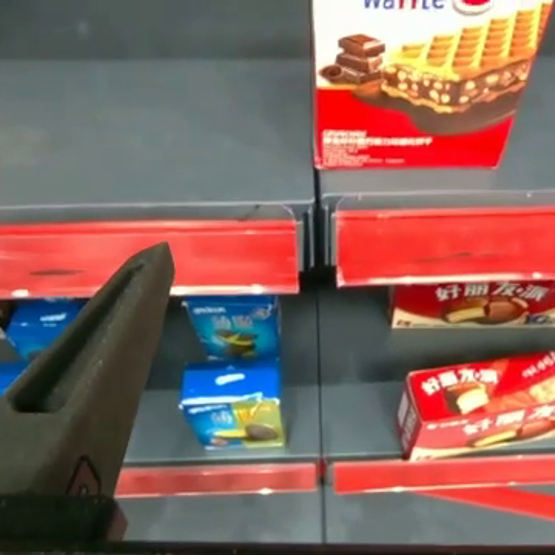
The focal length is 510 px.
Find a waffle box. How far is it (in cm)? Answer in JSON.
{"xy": [423, 60], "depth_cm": 21.5}
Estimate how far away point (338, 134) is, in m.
0.25
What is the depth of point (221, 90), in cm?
31.8
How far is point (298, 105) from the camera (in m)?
0.31
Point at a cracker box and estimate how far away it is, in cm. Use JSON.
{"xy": [498, 403], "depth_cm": 50.6}
